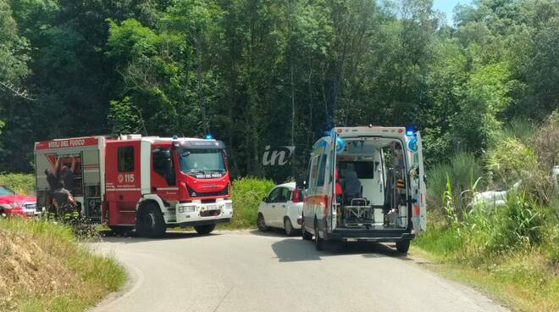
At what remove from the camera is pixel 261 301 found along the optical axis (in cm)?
955

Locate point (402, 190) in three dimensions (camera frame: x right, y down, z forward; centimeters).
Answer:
(287, 80, 1485)

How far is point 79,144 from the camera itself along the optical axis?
70.6ft

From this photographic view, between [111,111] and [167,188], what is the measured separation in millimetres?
21399

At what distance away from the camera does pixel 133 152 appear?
66.9ft

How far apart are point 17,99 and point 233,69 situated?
60.4 ft

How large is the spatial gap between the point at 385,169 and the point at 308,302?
7.96 m

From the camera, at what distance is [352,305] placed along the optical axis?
9.01m

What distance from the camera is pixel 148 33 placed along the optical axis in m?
36.1

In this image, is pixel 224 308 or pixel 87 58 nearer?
pixel 224 308

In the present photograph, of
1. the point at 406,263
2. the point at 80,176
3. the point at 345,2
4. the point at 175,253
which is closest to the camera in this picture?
the point at 406,263

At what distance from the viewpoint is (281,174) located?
115ft

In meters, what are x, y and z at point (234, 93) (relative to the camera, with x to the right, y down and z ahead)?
(-2.47, -3.39, 34.72)

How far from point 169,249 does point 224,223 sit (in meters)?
5.10

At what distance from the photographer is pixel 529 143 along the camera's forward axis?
14.5m

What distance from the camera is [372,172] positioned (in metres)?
16.6

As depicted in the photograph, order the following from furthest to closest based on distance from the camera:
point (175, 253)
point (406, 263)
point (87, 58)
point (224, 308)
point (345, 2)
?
point (87, 58)
point (345, 2)
point (175, 253)
point (406, 263)
point (224, 308)

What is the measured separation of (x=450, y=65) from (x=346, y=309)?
2786cm

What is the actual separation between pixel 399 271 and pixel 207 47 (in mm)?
23711

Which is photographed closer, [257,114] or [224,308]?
[224,308]

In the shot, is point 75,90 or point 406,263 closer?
point 406,263

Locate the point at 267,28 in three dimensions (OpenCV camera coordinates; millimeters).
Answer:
(-630, -6537, 32688)

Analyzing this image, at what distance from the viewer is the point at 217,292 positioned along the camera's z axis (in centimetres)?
1046
